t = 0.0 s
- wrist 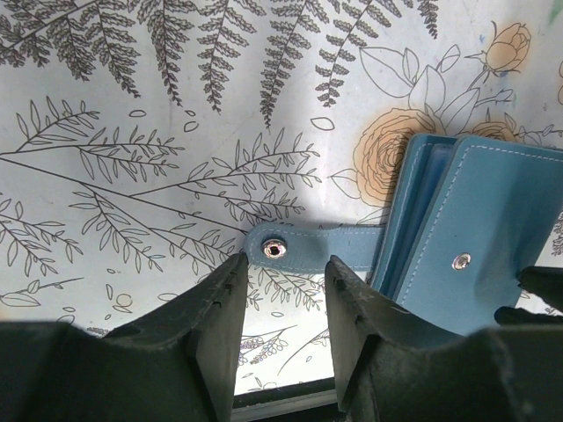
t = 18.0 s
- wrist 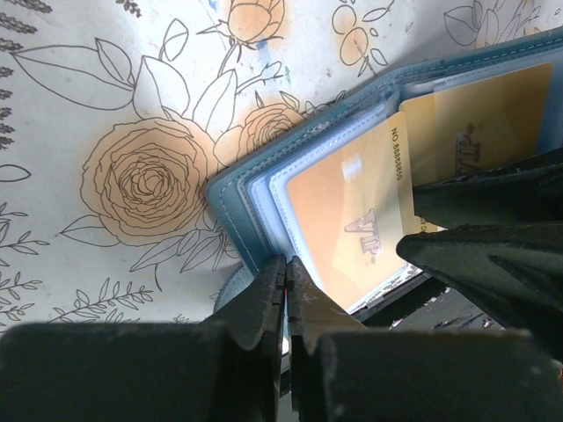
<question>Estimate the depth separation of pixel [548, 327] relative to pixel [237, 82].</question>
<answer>I'd say 3.4cm.</answer>
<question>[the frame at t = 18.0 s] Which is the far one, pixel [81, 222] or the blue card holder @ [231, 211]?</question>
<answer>It would be the blue card holder @ [231, 211].</answer>
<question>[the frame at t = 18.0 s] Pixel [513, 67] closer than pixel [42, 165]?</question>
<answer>No</answer>
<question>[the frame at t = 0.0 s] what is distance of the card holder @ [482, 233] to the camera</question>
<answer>The camera is 15.2cm from the card holder @ [482, 233].</answer>
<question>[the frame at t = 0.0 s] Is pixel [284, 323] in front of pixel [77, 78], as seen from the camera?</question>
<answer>No</answer>
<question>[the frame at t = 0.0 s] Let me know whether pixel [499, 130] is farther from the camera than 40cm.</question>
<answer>No</answer>
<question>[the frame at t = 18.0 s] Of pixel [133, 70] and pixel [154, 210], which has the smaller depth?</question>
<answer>Looks like pixel [133, 70].</answer>
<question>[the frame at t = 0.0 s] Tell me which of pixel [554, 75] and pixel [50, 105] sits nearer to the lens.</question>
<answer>I'd say pixel [50, 105].</answer>
